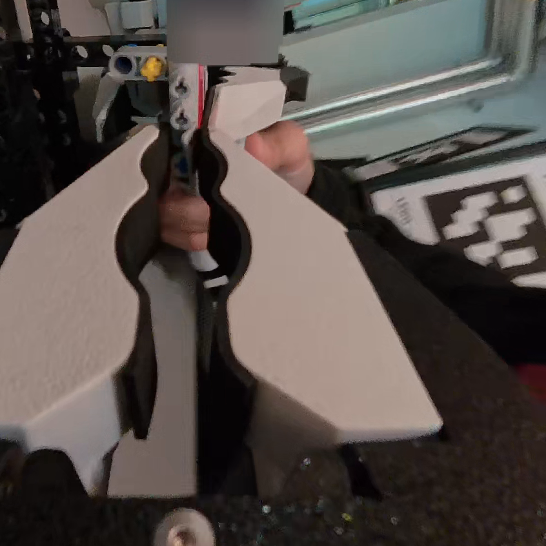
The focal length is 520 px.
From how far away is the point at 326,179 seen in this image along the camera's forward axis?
400mm

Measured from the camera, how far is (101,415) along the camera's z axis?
7.0 centimetres

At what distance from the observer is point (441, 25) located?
399.5cm

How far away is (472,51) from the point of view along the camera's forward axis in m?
4.163

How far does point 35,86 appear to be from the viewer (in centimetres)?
13.3

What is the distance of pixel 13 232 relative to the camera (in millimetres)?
89

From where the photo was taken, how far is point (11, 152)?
0.441 feet

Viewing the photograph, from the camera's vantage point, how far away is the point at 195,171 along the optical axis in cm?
14.0
